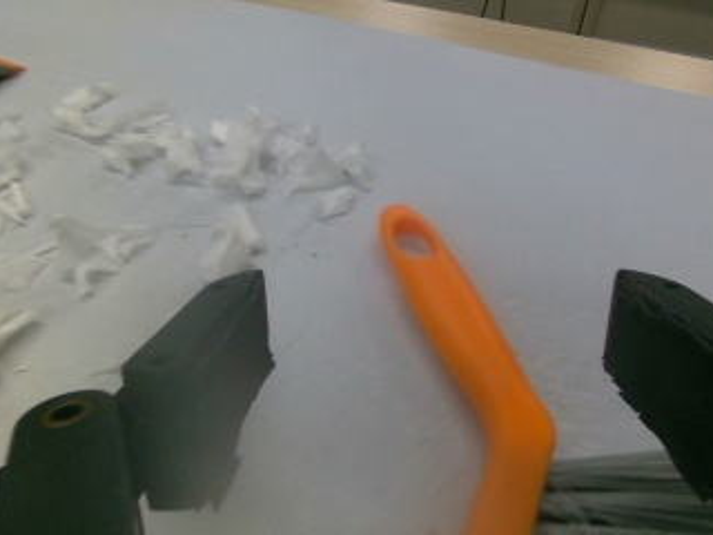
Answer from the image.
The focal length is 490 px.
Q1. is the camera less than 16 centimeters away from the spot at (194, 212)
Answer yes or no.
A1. No.

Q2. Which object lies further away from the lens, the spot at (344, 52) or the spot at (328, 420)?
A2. The spot at (344, 52) is deeper.

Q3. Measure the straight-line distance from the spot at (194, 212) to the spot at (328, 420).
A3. About 12.2 centimeters, straight-line.

